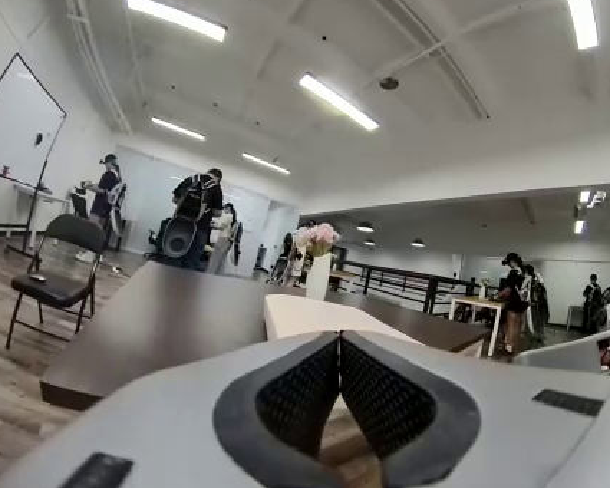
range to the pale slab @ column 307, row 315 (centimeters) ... 42
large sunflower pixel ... large sunflower not visible
